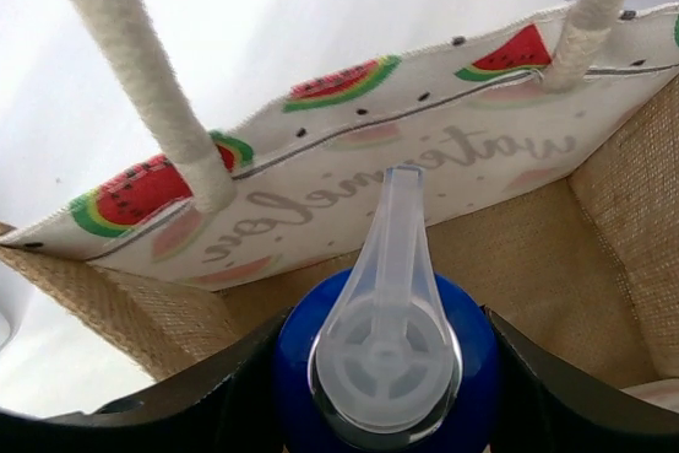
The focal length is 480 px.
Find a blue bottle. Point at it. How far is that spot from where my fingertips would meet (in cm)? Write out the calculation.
Where the fingertips would meet: pixel (390, 314), depth ≈ 14.9 cm
Blue bottle: pixel (384, 370), depth ≈ 9.3 cm
Forward = object depth − fingertip depth = 9.3 − 14.9 = -5.6 cm
Right of the fingertips ≈ -0.1 cm
Down from the fingertips ≈ 0.5 cm
Distance = √(forward² + right² + down²) = √((-5.6)² + (-0.1)² + 0.5²) = 5.6 cm
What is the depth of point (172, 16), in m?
0.305
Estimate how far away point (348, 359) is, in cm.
9.4
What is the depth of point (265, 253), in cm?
20.6
